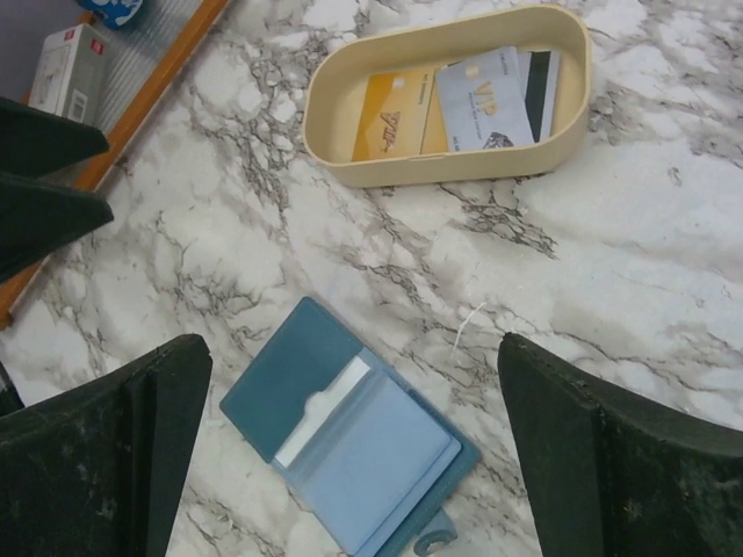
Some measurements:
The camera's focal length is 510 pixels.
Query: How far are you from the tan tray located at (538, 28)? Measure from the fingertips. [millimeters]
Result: The tan tray located at (538, 28) sits 283 mm from the gripper's fingertips.
